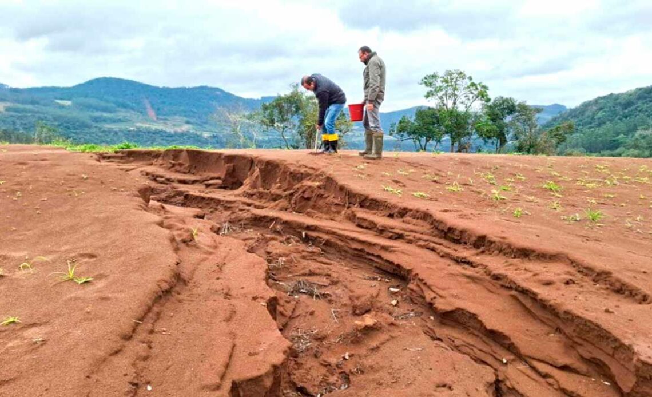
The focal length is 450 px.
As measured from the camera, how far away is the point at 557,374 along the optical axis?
2971 millimetres

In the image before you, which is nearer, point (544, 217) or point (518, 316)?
point (518, 316)

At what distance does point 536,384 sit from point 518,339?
0.34 metres

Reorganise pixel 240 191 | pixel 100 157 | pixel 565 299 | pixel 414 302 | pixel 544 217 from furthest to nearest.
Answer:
1. pixel 100 157
2. pixel 240 191
3. pixel 544 217
4. pixel 414 302
5. pixel 565 299

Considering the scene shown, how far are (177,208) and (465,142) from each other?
2380cm

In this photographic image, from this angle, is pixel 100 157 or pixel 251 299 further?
pixel 100 157

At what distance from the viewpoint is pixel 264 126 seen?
2902cm

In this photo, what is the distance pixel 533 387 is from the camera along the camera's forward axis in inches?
117

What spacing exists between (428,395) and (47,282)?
266 cm

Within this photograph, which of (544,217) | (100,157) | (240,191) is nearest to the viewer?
(544,217)

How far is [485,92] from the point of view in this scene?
2572 centimetres

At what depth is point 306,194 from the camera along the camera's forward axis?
20.6 ft

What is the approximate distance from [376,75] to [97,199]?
4407 mm

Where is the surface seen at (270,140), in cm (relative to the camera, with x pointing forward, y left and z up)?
(5200, 638, 665)

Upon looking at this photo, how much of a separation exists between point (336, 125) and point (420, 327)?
22709 millimetres

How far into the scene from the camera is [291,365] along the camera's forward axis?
10.3 ft

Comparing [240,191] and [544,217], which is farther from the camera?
[240,191]

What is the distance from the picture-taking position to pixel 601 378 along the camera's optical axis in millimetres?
2859

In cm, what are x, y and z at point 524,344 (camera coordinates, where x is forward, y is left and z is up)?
(323, -141, -104)

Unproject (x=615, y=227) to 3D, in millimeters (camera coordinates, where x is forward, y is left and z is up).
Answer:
(4621, -2941, -294)

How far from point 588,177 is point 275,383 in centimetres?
722

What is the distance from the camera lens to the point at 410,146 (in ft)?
123

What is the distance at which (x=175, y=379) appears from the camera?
2.35 meters
